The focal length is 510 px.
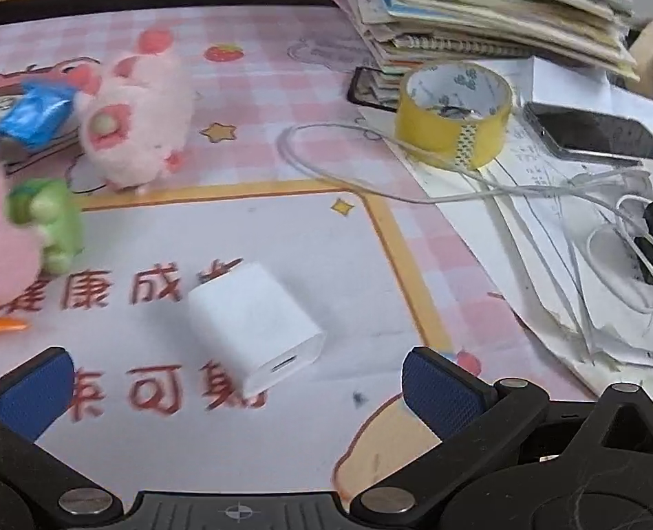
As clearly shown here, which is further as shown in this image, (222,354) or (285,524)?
(222,354)

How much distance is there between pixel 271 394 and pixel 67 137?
24.5cm

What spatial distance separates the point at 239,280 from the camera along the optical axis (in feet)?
0.766

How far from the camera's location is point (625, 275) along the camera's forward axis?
0.968 ft

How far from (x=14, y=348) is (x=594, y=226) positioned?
1.185 ft

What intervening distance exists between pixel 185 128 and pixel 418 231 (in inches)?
6.15

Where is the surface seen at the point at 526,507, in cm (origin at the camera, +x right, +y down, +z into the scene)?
(2.7, 3.1, 5.8)

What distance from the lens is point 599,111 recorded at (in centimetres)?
43.7

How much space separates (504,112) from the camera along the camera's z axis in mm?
338

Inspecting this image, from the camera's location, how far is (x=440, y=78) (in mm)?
382

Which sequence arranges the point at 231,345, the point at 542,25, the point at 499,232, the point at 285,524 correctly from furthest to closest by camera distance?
the point at 542,25 > the point at 499,232 > the point at 231,345 > the point at 285,524

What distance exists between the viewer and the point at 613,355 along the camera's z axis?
0.832ft

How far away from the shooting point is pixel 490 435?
7.7cm

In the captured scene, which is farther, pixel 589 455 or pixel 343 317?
pixel 343 317

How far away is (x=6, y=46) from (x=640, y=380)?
0.625m

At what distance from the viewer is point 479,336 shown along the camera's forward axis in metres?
0.264

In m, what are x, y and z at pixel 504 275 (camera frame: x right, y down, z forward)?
(0.107, 0.007, 0.296)

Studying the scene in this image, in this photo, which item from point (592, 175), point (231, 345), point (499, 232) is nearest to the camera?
point (231, 345)

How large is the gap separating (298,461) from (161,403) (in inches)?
2.58

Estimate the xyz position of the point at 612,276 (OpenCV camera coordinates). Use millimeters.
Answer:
(185, 10, 293)

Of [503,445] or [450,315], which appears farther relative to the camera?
[450,315]

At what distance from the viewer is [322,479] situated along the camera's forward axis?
20.3cm

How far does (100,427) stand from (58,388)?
0.338 ft
